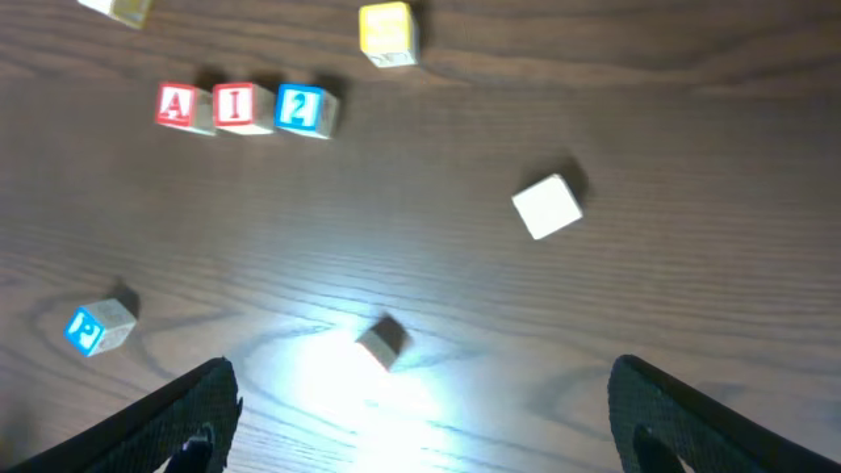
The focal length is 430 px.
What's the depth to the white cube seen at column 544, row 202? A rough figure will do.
26 centimeters

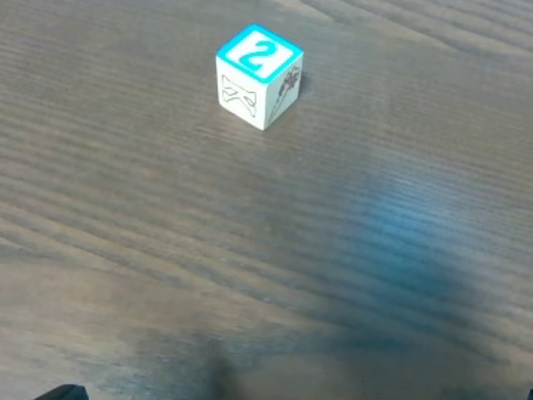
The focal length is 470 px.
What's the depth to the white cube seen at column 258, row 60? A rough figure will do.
21 centimeters

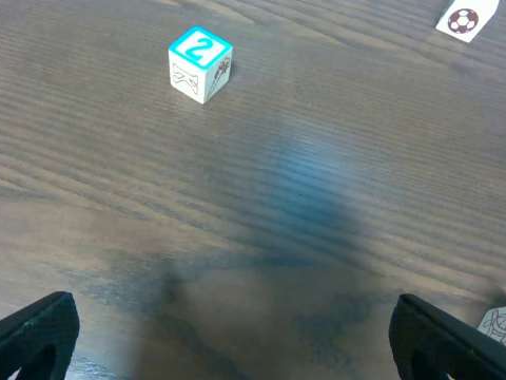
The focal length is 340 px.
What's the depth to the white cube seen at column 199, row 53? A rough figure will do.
21 centimeters

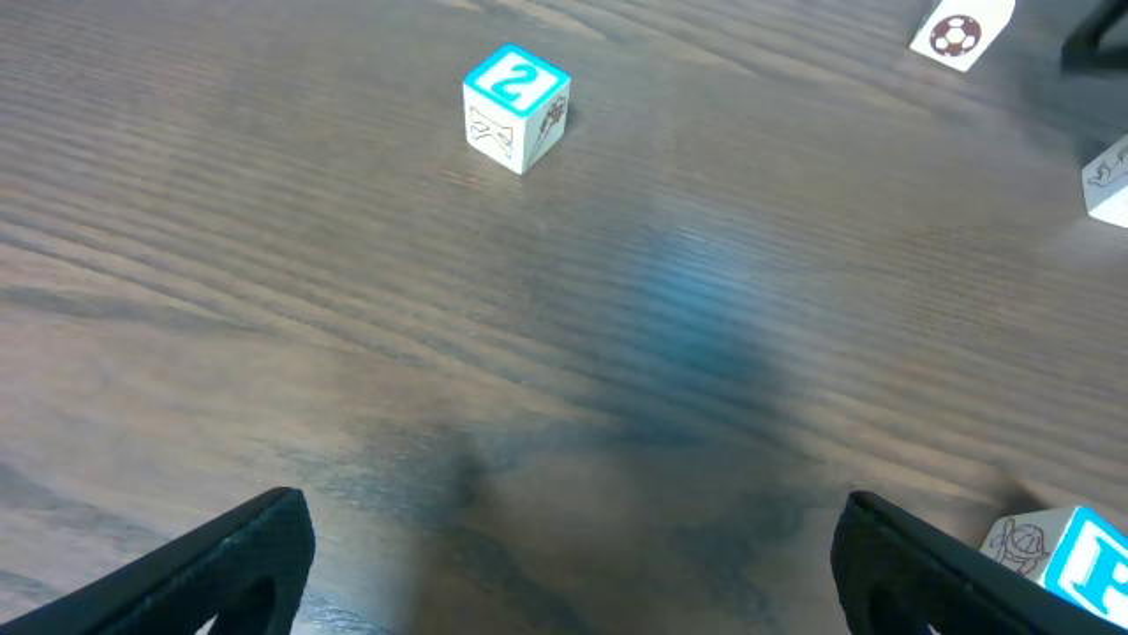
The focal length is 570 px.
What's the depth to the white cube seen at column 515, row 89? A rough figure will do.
21 centimeters

